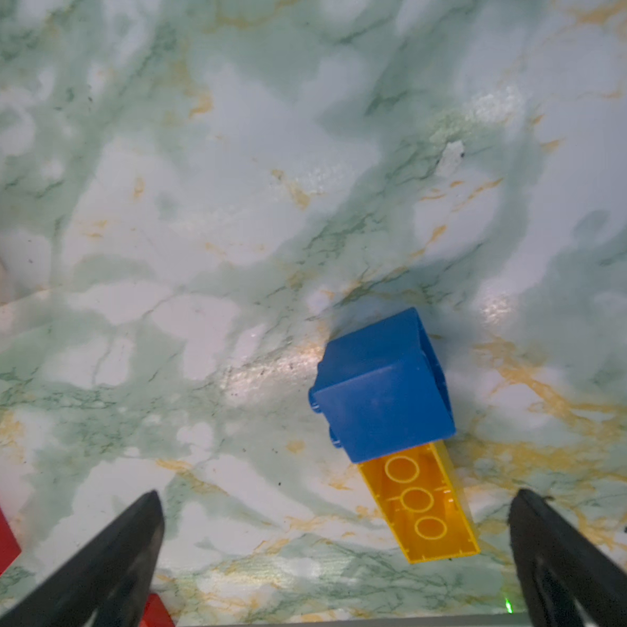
Operator: Estimate the straight-line distance from the gripper tips to the blue lego @ (x=378, y=393).
Robot: Distance from the claw tips to the blue lego @ (x=378, y=393) is estimated at 3.5 cm.
Operator: Estimate the straight-line distance from the gripper tips to the yellow lego @ (x=407, y=477).
Robot: Distance from the claw tips to the yellow lego @ (x=407, y=477) is estimated at 5.4 cm.
